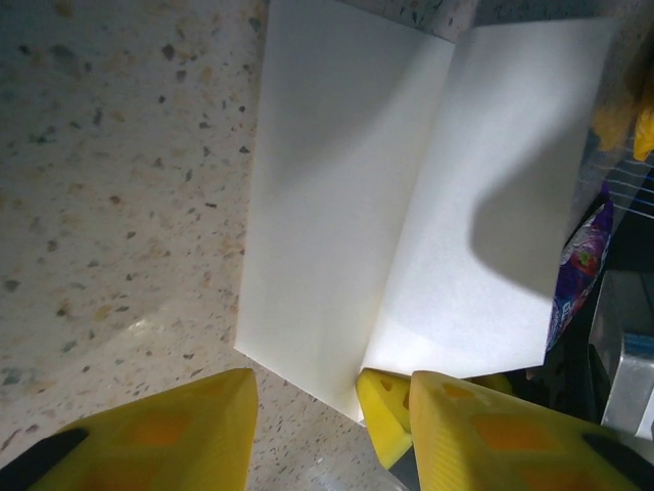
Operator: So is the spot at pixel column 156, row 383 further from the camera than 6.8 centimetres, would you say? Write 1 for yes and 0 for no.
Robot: 1
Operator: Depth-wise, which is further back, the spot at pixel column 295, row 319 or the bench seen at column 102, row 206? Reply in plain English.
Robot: Between the bench seen at column 102, row 206 and the spot at pixel column 295, row 319, the one that lies farther from the camera is the spot at pixel column 295, row 319.
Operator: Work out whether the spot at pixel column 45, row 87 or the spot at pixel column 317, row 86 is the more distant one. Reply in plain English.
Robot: Of the spot at pixel column 45, row 87 and the spot at pixel column 317, row 86, the one sitting further away is the spot at pixel column 317, row 86.
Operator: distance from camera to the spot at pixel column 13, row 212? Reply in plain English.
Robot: The range from the camera to the spot at pixel column 13, row 212 is 6.7 centimetres.
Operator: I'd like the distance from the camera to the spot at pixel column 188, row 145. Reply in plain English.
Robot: The distance from the camera to the spot at pixel column 188, row 145 is 8.4 centimetres.
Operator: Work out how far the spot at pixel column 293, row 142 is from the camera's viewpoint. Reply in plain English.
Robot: The spot at pixel column 293, row 142 has a depth from the camera of 10.2 centimetres.
